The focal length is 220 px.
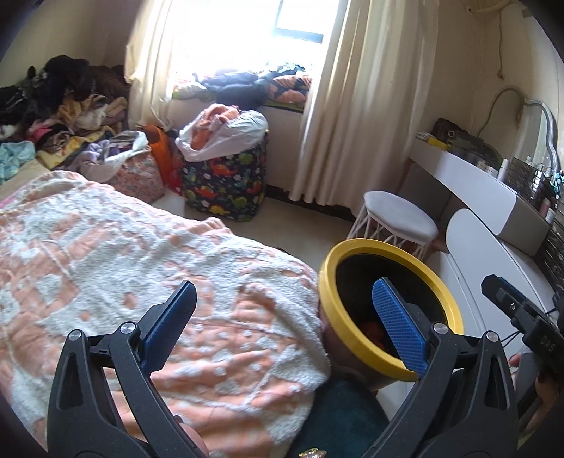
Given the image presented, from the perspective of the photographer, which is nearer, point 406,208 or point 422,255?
point 422,255

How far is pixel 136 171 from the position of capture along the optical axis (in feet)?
3.530

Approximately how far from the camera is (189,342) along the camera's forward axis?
7.62 inches

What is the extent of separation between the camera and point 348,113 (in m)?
1.094

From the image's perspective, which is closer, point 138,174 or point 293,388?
point 293,388

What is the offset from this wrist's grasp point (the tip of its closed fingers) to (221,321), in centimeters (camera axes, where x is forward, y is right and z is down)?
(9.7, -7.0, 7.8)

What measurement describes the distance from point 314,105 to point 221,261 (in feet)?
3.526

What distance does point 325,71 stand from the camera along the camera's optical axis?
962mm

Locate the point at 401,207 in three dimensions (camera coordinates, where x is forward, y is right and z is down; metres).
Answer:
(0.835, 0.516, -0.072)

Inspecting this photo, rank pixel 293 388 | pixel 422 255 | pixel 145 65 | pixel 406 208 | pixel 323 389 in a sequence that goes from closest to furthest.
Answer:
pixel 293 388 < pixel 323 389 < pixel 422 255 < pixel 406 208 < pixel 145 65

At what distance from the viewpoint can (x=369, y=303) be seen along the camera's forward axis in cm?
41.7

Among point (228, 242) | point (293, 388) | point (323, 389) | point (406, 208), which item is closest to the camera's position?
point (293, 388)

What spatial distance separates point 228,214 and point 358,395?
1154mm

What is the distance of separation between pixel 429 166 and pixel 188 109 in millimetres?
1666

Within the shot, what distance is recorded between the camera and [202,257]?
305 millimetres

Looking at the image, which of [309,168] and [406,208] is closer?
[406,208]

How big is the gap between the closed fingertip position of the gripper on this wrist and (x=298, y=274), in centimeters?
21.5

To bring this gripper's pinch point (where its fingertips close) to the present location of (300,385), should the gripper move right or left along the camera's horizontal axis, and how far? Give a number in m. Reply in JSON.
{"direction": "right", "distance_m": 0.021}

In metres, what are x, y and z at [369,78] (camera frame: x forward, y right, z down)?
(0.979, 0.505, -0.843)

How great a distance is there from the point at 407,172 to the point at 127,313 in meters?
1.492

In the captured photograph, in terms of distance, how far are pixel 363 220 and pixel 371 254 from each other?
49.7cm

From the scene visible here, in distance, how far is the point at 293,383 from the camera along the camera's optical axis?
19.1cm

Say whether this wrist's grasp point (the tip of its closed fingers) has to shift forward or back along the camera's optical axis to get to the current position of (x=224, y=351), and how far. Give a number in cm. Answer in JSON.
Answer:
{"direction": "forward", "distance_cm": 6.6}

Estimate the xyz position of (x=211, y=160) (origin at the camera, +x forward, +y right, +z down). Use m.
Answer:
(1.029, -0.357, -0.320)

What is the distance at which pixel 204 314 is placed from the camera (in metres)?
0.229

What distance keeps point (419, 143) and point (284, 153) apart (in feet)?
2.865

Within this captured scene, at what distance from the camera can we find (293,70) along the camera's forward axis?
123.7 cm
